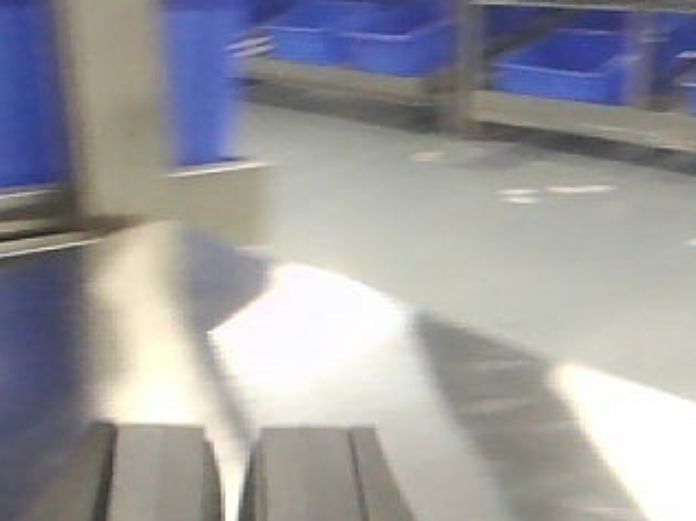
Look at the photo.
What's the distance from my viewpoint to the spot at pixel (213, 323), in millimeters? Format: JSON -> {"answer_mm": 569}
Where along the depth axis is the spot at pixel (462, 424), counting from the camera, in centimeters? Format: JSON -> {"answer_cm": 45.0}
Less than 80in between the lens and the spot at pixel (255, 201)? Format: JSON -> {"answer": true}
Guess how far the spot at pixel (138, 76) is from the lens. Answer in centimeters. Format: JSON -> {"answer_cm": 70.7}
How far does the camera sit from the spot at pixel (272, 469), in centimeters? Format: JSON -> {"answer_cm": 10.5}
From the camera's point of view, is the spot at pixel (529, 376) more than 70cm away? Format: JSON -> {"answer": false}
